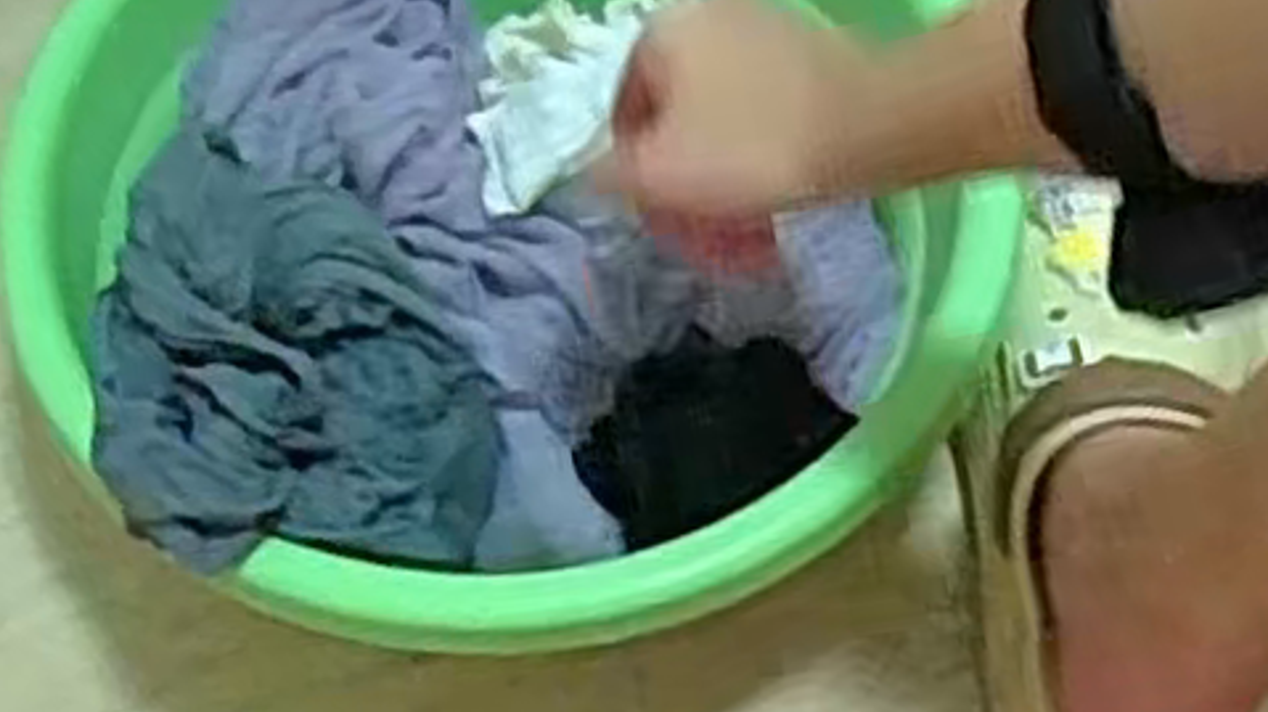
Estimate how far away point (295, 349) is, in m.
0.61
